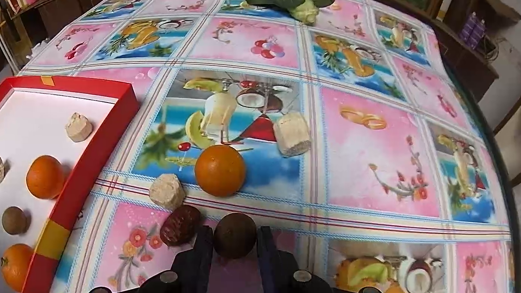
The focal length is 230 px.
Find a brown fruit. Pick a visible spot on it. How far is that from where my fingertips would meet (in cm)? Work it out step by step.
Where the fingertips would meet: pixel (234, 235), depth ≈ 12.9 cm
Brown fruit: pixel (235, 240), depth ≈ 11.6 cm
Forward = object depth − fingertip depth = 11.6 − 12.9 = -1.3 cm
Right of the fingertips ≈ 0.0 cm
Down from the fingertips ≈ -0.1 cm
Distance = √(forward² + right² + down²) = √((-1.3)² + 0.0² + (-0.1)²) = 1.3 cm
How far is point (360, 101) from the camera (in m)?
0.206
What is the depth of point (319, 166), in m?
0.166
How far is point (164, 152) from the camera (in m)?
0.170
